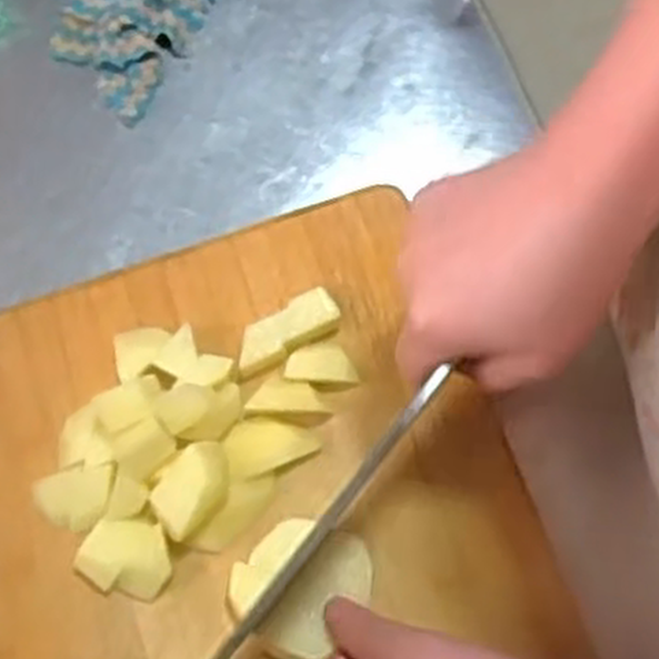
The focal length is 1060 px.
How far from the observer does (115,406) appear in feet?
1.69

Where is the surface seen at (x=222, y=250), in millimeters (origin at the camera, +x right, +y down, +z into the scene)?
(-58, -44, 570)

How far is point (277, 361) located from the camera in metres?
0.54

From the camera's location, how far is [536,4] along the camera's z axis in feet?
5.04

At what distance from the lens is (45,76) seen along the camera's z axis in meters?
0.62

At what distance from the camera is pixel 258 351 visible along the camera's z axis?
0.54m

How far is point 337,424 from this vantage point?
54.2 cm

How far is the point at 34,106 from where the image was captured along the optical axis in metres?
0.61

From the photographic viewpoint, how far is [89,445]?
52.8cm

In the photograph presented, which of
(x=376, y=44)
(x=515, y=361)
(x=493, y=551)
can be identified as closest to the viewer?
(x=515, y=361)

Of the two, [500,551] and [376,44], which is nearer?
[500,551]

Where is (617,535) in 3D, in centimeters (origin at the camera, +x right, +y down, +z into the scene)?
(14.5, 10.2, 54.3)

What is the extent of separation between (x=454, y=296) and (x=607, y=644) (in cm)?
22.3

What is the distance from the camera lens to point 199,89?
614 millimetres

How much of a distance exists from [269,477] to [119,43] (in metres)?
0.27

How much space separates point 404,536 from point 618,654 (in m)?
0.12

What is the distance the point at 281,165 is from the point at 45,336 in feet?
0.53

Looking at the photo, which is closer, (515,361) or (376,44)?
(515,361)

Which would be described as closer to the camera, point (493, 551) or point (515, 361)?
point (515, 361)

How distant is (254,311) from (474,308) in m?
0.18

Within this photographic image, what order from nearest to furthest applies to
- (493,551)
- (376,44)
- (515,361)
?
(515,361) → (493,551) → (376,44)

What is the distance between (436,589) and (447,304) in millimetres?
177

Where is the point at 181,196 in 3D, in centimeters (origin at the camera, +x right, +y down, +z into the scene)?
(-8.4, -7.6, 59.7)
